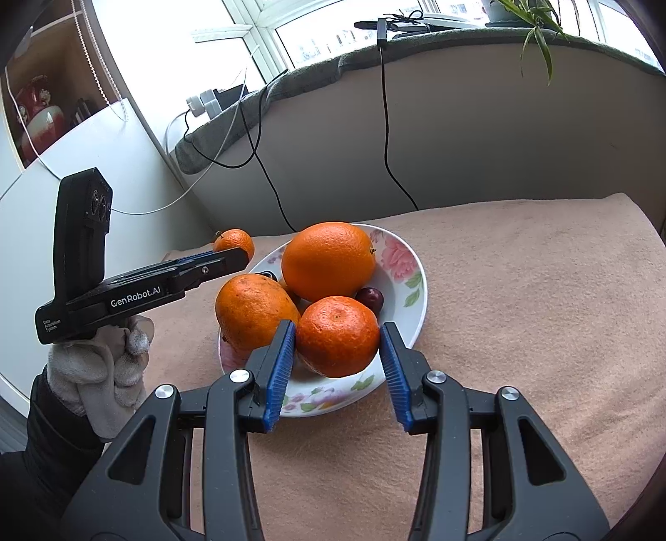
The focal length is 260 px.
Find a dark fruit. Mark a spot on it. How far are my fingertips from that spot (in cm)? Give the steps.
Where the fingertips would meet: at (336, 333), depth ≈ 12.9 cm
Dark fruit: at (371, 297), depth ≈ 18.3 cm
Forward = object depth - fingertip depth = 18.3 - 12.9 = 5.4 cm
Right of the fingertips ≈ 2.5 cm
Down from the fingertips ≈ -1.1 cm
Distance = √(forward² + right² + down²) = √(5.4² + 2.5² + (-1.1)²) = 6.1 cm
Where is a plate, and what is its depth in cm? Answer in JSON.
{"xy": [398, 276], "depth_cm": 18.8}
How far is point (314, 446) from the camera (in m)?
0.14
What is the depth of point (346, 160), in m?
0.38
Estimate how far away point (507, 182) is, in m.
0.32
